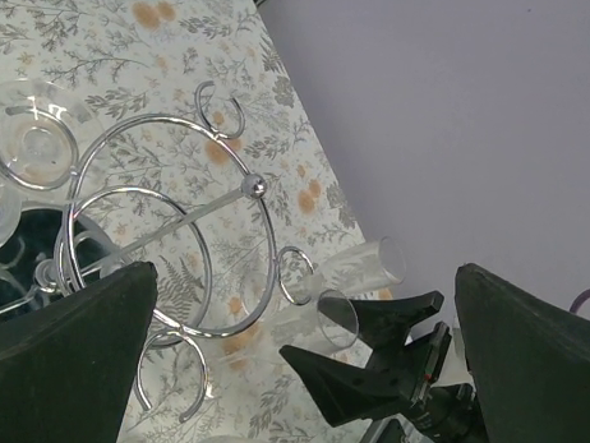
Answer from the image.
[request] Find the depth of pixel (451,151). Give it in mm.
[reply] About 810 millimeters from the camera.
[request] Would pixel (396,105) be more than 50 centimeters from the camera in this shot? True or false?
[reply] True
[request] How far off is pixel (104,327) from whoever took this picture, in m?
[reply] It's 0.115 meters away.
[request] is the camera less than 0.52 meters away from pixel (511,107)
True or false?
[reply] False
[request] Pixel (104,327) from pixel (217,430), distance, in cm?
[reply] About 50.0 centimeters.
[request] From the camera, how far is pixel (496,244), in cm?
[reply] The camera is 82.5 centimeters from pixel (496,244).
